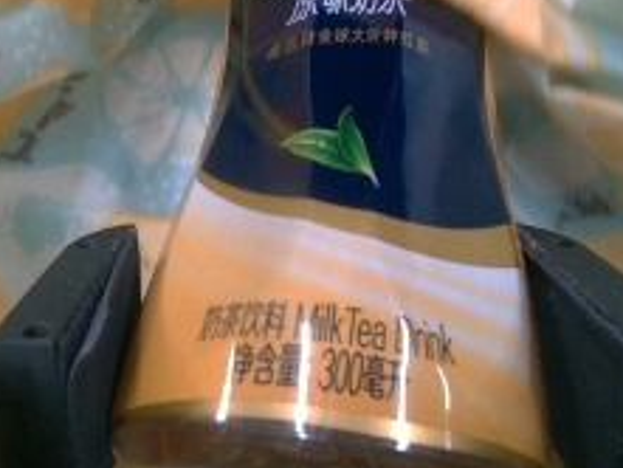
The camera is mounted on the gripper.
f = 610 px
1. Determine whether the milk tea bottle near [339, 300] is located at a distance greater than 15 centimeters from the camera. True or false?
False
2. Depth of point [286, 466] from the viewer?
7.2 centimeters
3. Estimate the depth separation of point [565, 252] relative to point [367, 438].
2.8 centimeters
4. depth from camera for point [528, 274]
8.9 centimeters
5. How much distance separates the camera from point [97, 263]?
8.2 centimeters
